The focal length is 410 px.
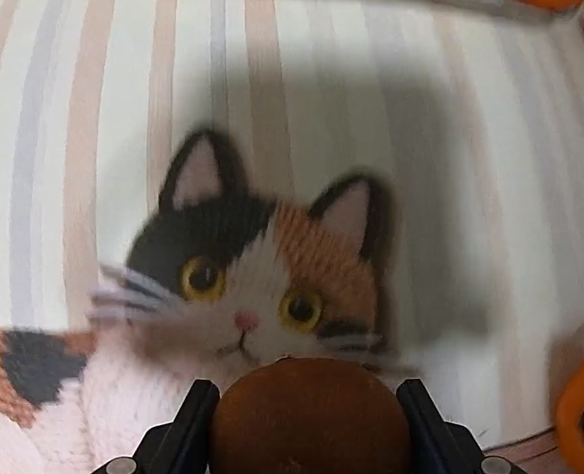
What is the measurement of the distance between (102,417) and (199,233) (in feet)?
0.27

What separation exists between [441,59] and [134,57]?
144mm

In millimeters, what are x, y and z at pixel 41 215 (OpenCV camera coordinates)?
(-105, -11, 149)

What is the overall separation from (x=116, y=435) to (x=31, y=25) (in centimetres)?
20.7

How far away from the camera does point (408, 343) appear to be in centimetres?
15.3

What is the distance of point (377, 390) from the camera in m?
0.09

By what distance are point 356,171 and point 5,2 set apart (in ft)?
0.74

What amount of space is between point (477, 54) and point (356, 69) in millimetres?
70

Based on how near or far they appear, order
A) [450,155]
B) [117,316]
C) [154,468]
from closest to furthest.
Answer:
1. [154,468]
2. [117,316]
3. [450,155]

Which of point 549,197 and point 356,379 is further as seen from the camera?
point 549,197

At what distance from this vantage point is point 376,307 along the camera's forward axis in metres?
0.15

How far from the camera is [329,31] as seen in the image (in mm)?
176

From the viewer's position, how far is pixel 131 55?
6.50 inches

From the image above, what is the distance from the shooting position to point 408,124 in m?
0.17

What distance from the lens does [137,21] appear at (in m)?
0.17

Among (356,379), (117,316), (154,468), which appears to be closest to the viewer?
(154,468)

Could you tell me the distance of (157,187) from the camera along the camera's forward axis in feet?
0.51

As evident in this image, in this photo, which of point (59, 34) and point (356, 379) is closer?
point (356, 379)

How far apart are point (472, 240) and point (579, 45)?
0.17 meters

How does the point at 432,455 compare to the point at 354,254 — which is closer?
the point at 432,455

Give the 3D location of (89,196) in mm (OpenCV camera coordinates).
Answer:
(-83, -18, 152)

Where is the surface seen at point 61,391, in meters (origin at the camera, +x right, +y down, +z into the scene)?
(-0.094, 0.059, 0.137)

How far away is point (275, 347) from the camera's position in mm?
148
